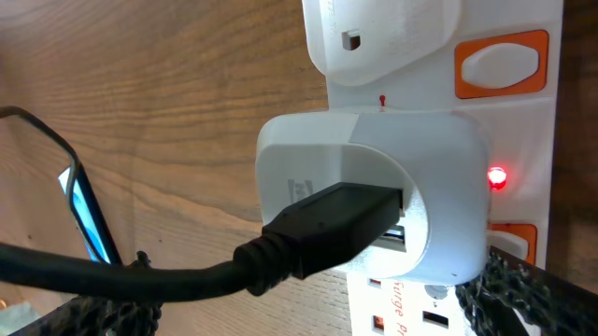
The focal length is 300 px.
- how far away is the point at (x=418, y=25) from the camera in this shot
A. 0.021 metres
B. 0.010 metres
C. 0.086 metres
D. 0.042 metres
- C
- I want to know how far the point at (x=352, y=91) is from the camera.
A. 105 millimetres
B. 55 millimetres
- A
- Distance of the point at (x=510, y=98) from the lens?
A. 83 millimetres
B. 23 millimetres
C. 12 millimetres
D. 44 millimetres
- A
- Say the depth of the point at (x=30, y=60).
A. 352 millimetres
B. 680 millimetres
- A
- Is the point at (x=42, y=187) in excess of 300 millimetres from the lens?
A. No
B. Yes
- B
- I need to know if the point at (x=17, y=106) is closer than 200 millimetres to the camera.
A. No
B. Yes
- A
